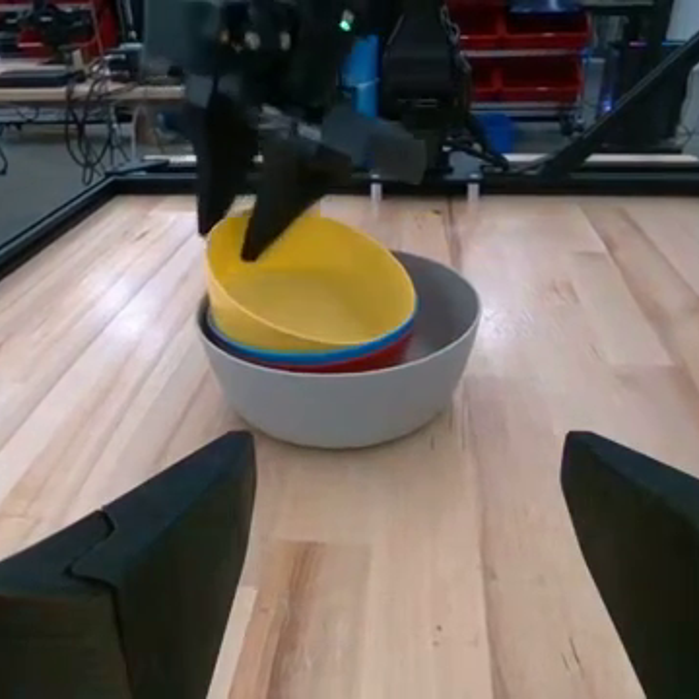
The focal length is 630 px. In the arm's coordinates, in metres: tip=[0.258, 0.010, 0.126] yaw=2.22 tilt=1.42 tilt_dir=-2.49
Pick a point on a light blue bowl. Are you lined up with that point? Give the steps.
Light blue bowl: pixel (284, 356)
Where the gripper would land if lowered vertically: below the picture
Offset right in the picture ≈ -0.047 m
Offset up in the picture ≈ 0.186 m
Picture right, in the arm's axes = (cos(yaw), sin(yaw)) = (cos(2.22), sin(2.22)) = (-0.605, 0.797)
Picture up, in the arm's axes = (-sin(yaw), cos(yaw)) = (-0.797, -0.605)
Move = offset right * picture right + offset up * picture up = -0.047 * (-0.605, 0.797) + 0.186 * (-0.797, -0.605) = (-0.120, -0.150) m
Goal = tip + move = (0.258, 0.010) + (-0.120, -0.150) = (0.138, -0.140) m
Length of the move = sqrt((-0.120)^2 + (-0.150)^2) = 0.192 m
Lined up (within 0.02 m)? 0.192 >= 0.02, so no
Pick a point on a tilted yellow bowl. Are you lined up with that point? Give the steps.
Tilted yellow bowl: pixel (315, 292)
Where the gripper would land if lowered vertically: below the picture
Offset right in the picture ≈ -0.036 m
Offset up in the picture ≈ 0.260 m
Picture right, in the arm's axes = (cos(yaw), sin(yaw)) = (cos(2.22), sin(2.22)) = (-0.605, 0.797)
Picture up, in the arm's axes = (-sin(yaw), cos(yaw)) = (-0.797, -0.605)
Move = offset right * picture right + offset up * picture up = -0.036 * (-0.605, 0.797) + 0.260 * (-0.797, -0.605) = (-0.185, -0.186) m
Goal = tip + move = (0.258, 0.010) + (-0.185, -0.186) = (0.073, -0.176) m
Length of the move = sqrt((-0.185)^2 + (-0.186)^2) = 0.262 m
Lined up (within 0.02 m)? 0.262 >= 0.02, so no
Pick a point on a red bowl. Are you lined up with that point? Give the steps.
Red bowl: pixel (371, 362)
Where the gripper would land if lowered vertically: below the picture
Offset right in the picture ≈ -0.004 m
Offset up in the picture ≈ 0.187 m
Picture right, in the arm's axes = (cos(yaw), sin(yaw)) = (cos(2.22), sin(2.22)) = (-0.605, 0.797)
Picture up, in the arm's axes = (-sin(yaw), cos(yaw)) = (-0.797, -0.605)
Move = offset right * picture right + offset up * picture up = -0.004 * (-0.605, 0.797) + 0.187 * (-0.797, -0.605) = (-0.147, -0.116) m
Goal = tip + move = (0.258, 0.010) + (-0.147, -0.116) = (0.111, -0.106) m
Length of the move = sqrt((-0.147)^2 + (-0.116)^2) = 0.187 m
Lined up (within 0.02 m)? 0.187 >= 0.02, so no
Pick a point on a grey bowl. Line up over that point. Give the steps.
Grey bowl: pixel (352, 399)
Where the gripper would land if lowered vertically: below the picture
Offset right in the picture ≈ -0.013 m
Offset up in the picture ≈ 0.171 m
Picture right, in the arm's axes = (cos(yaw), sin(yaw)) = (cos(2.22), sin(2.22)) = (-0.605, 0.797)
Picture up, in the arm's axes = (-sin(yaw), cos(yaw)) = (-0.797, -0.605)
Move = offset right * picture right + offset up * picture up = -0.013 * (-0.605, 0.797) + 0.171 * (-0.797, -0.605) = (-0.128, -0.114) m
Goal = tip + move = (0.258, 0.010) + (-0.128, -0.114) = (0.130, -0.104) m
Length of the move = sqrt((-0.128)^2 + (-0.114)^2) = 0.171 m
Lined up before the move (within 0.02 m)? 0.171 >= 0.02, so no
